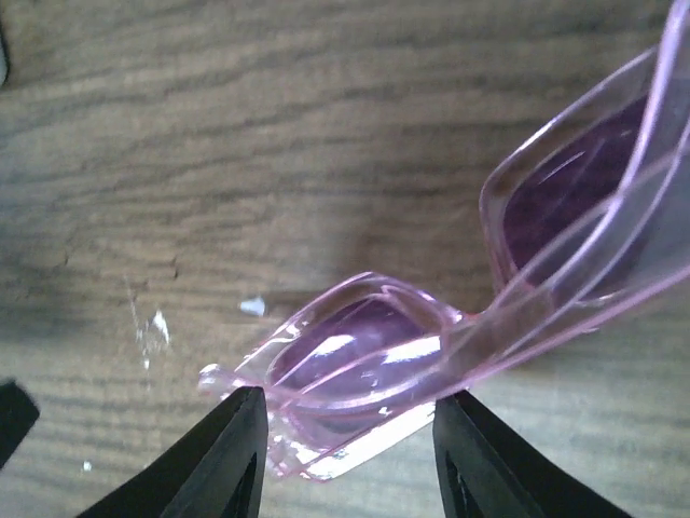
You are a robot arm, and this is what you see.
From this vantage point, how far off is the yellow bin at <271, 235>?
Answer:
No yellow bin in view, so I can't say.
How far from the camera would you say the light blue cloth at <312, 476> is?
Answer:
I'd need a view that shows the light blue cloth, and this one doesn't.
Does this frame include the sunglasses? (yes/no)
Answer:
Yes
